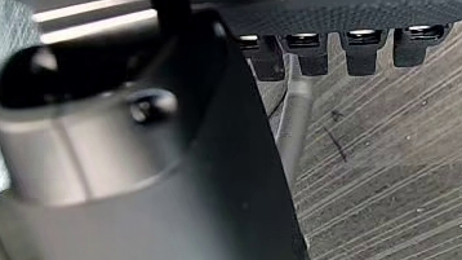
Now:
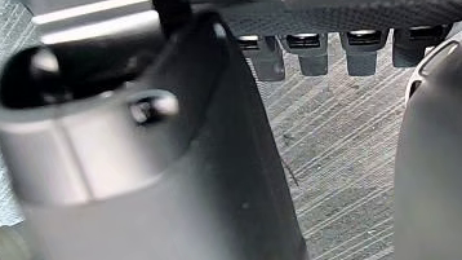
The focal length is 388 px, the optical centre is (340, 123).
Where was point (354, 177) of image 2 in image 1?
[402, 154]
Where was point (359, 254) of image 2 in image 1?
[408, 231]
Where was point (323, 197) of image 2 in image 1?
[371, 173]
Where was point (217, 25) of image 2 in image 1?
on the gripper
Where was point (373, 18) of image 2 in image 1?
on the gripper
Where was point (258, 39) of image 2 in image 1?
on the gripper
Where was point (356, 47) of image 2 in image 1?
on the gripper
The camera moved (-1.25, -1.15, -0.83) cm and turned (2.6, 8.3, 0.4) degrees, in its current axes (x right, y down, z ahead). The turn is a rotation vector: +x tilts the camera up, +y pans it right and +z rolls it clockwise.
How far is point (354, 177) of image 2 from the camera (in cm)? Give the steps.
In image 1: (402, 154)
Lens distortion: small
Corrected for the turn = (402, 154) rotated by (-2.6, -8.3, -0.4) degrees = (346, 171)
Disparity in x = 346 − 354 = -8 px, too small to triangulate
Depth ≈ 66.3 cm
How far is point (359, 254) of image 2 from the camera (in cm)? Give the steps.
In image 1: (408, 231)
Lens distortion: small
Corrected for the turn = (408, 231) rotated by (-2.6, -8.3, -0.4) degrees = (352, 248)
Disparity in x = 352 − 359 = -7 px, too small to triangulate
Depth ≈ 72.4 cm
